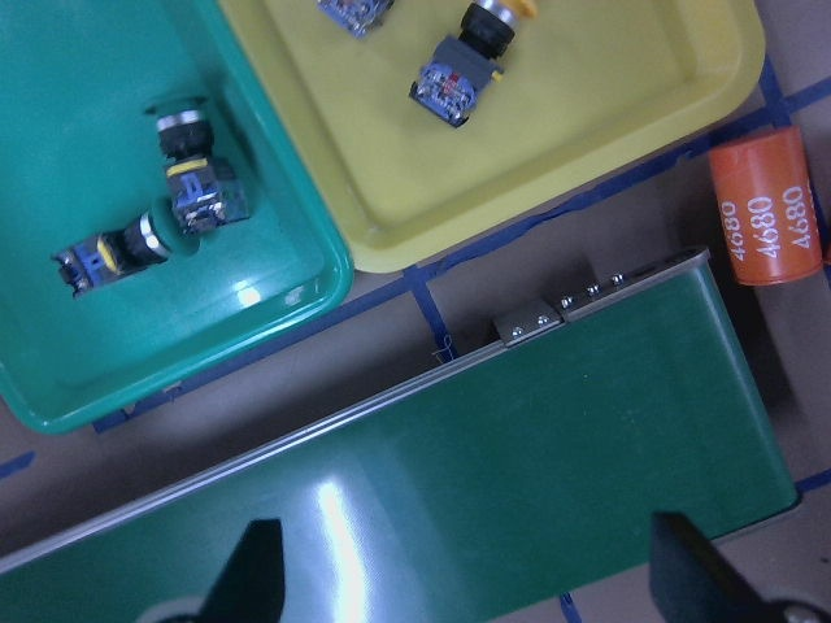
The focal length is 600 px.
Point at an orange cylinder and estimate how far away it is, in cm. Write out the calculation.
Pixel: (760, 171)
Endpoints: (752, 137), (782, 282)
Span in pixels = √((782 - 752)² + (282 - 137)²) = 148 px
True span ≈ 8.1 cm
Distance from the camera = focal length · true span / span in pixels = 600 · 8.1 / 148 = 32.8 cm
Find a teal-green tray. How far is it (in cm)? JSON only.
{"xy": [87, 64], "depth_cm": 36.0}
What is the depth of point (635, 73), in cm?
34.9
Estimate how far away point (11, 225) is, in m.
0.39
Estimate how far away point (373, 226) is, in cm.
37.3
